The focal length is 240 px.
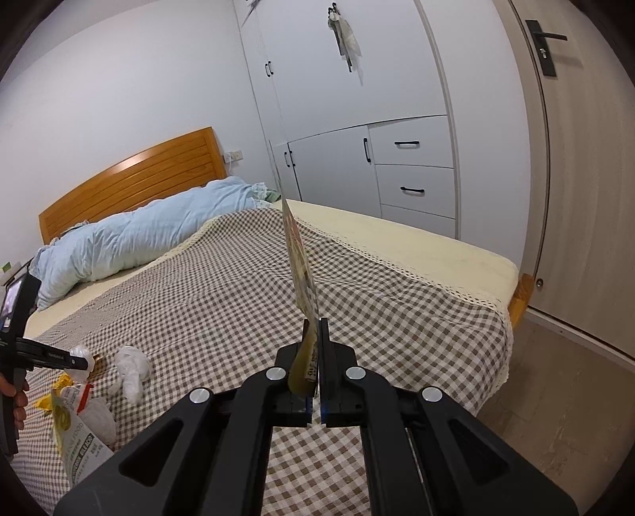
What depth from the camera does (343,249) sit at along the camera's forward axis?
0.487 m

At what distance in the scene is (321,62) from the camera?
0.974 m

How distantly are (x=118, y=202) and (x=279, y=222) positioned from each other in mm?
1656

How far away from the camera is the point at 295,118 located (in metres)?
1.442

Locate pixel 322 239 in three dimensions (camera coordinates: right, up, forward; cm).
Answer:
(1.5, 5.1, 52.5)

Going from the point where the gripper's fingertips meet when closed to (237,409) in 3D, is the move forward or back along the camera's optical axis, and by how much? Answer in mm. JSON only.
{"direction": "back", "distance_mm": 68}

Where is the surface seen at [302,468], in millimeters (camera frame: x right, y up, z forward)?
(-11, -172, 151)

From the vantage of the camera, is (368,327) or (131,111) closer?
(368,327)

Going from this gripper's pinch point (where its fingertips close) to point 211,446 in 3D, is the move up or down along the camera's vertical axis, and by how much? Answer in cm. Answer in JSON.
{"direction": "down", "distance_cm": 1.9}

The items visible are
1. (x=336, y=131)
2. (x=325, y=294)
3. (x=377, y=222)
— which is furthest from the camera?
(x=336, y=131)

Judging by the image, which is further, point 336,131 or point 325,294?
point 336,131

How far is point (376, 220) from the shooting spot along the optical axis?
0.599 metres

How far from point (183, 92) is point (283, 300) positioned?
213.0 centimetres

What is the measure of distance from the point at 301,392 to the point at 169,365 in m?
0.322

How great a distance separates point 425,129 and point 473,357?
87.0 cm

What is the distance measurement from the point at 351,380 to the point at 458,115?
91.5 cm

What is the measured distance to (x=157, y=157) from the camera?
4.906 ft

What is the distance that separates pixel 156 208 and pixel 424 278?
0.943 metres

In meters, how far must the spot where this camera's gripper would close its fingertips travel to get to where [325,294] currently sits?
0.226

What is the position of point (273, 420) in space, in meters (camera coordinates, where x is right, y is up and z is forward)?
(-0.014, -0.051, 0.067)

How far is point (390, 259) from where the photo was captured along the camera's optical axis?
16.42 inches

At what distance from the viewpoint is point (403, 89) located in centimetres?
73.8

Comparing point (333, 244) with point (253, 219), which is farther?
point (253, 219)

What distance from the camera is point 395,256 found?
425 mm

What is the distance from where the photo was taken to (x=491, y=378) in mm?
189

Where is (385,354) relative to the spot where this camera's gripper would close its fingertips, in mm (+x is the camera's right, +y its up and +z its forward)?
(74, -63, 117)

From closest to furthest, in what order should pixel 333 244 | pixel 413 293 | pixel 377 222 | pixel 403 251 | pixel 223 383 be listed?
pixel 223 383
pixel 413 293
pixel 403 251
pixel 333 244
pixel 377 222
